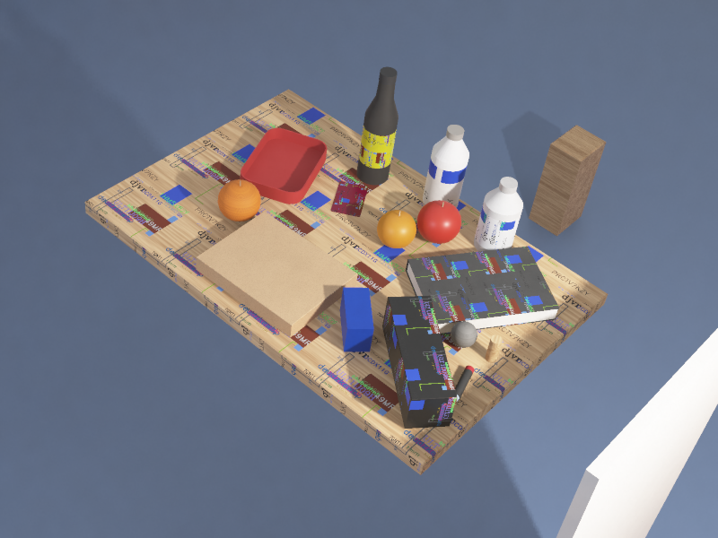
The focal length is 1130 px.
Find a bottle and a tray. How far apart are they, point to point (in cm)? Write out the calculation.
Bottle: at (379, 132), depth ~ 199.8 cm
Tray: at (284, 165), depth ~ 209.1 cm
Gap across the image ~ 18.0 cm
Depth gap = 209.1 - 199.8 = 9.3 cm
Distance = sqrt(gap across the image**2 + depth gap**2) = sqrt(18.0**2 + 9.3**2) = 20.3 cm
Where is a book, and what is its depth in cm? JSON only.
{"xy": [484, 288], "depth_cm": 188.7}
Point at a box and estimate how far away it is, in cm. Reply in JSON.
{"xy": [275, 273], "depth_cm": 185.4}
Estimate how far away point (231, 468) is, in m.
2.73
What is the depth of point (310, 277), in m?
1.85
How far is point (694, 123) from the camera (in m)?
3.95
